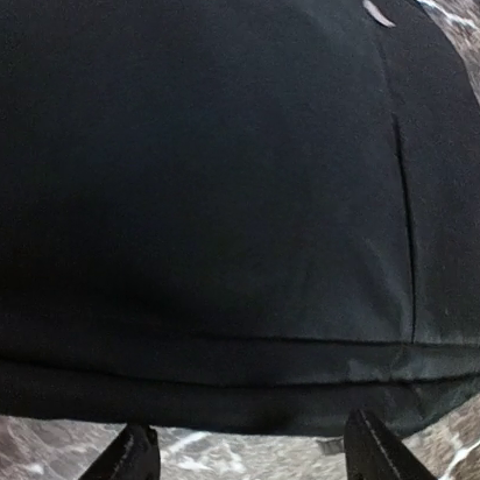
Determine the displacement, expressed in the gripper frame, that brings the fingertips to the bag fabric at column 108, row 174. Report lengths in centimetres. Reply in plain English. The hand-frame displacement from the fingertips to the bag fabric at column 108, row 174 is 5.1cm to the left, 4.7cm up and 6.9cm forward.
